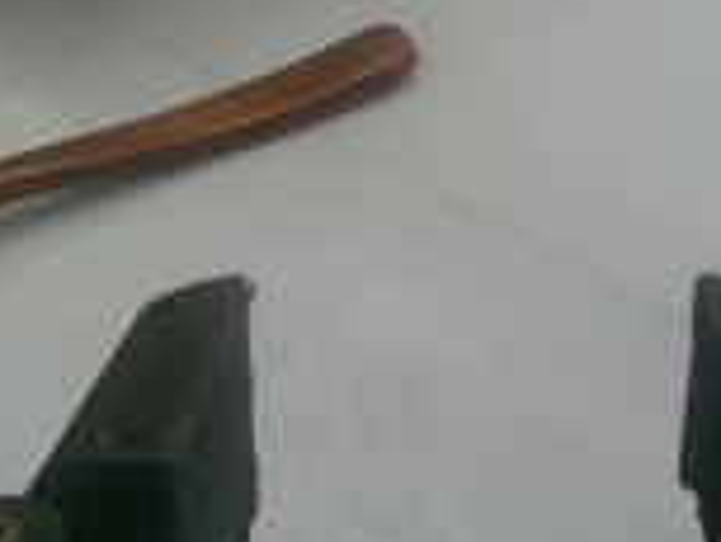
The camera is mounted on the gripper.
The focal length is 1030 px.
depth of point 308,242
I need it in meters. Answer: 0.195
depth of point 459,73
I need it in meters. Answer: 0.224
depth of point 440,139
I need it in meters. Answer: 0.210
